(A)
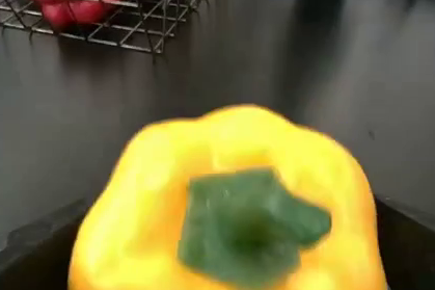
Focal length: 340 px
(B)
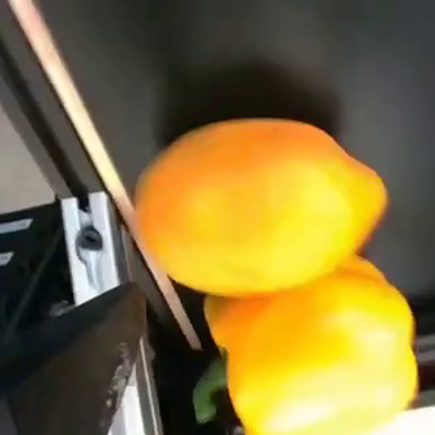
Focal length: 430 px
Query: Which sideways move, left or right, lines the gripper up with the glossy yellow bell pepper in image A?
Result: left
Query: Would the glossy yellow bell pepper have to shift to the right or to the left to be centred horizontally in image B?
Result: left
